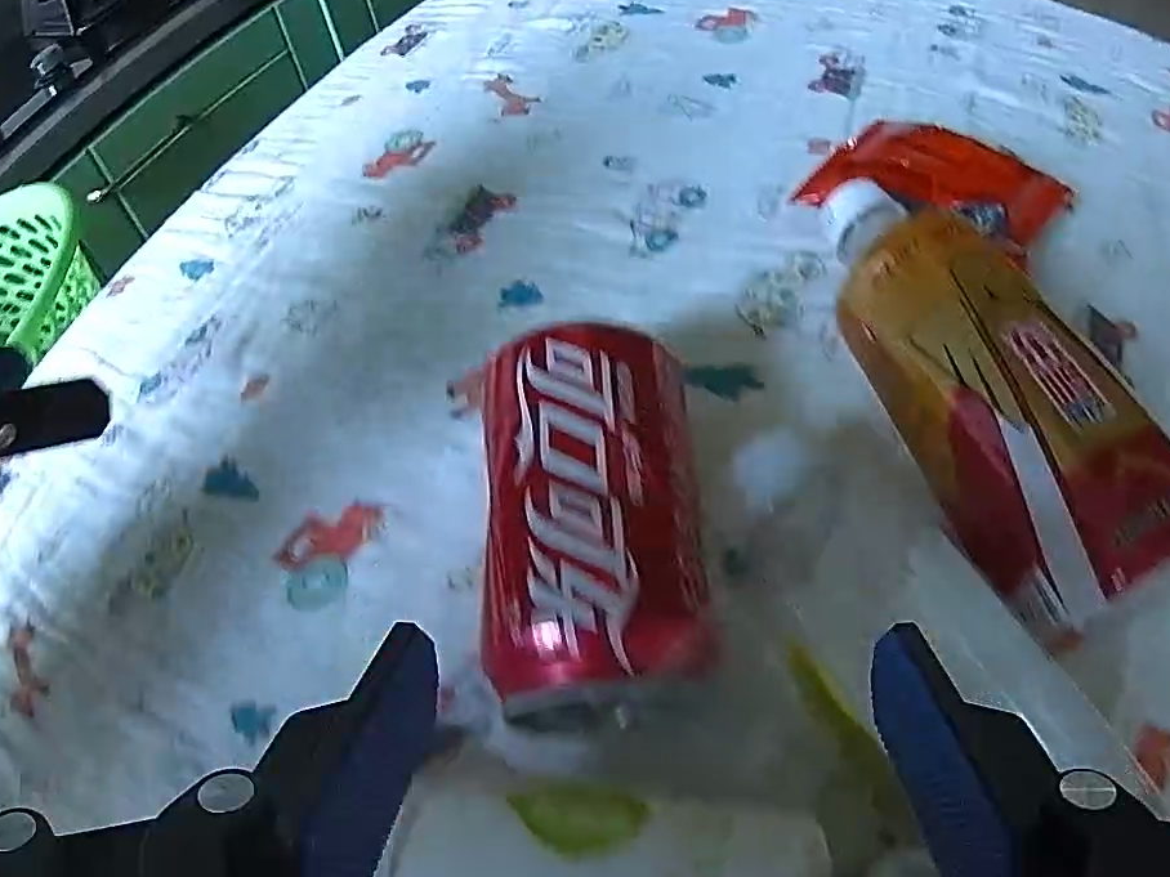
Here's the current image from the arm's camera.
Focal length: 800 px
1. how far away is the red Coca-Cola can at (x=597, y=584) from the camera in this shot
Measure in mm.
About 184 mm.
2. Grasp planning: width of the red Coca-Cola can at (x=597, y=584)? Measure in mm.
About 55 mm.
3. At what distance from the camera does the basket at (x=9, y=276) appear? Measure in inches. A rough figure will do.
About 19 in.
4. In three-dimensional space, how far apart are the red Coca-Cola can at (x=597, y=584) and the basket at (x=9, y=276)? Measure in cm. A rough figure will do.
About 60 cm.
